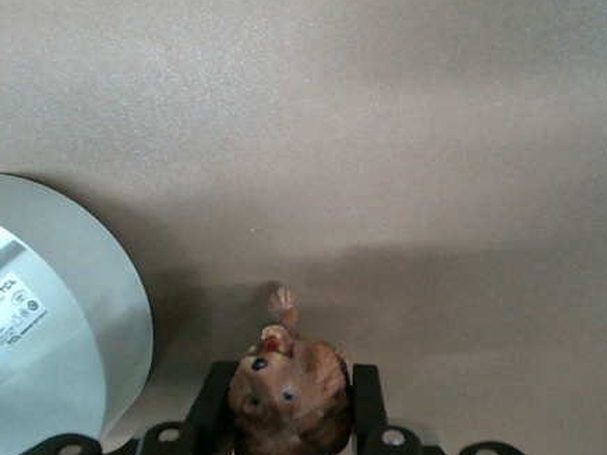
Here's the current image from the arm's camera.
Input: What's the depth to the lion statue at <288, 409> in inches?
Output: 5.2
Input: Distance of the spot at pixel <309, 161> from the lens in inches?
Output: 7.3
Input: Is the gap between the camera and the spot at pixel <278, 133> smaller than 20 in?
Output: yes
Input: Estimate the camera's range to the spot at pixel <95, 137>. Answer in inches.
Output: 7.7
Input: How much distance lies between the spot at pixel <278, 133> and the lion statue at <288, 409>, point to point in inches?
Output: 3.6
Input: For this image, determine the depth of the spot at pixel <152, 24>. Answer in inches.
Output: 7.1
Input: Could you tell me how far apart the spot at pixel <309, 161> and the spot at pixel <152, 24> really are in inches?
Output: 2.7
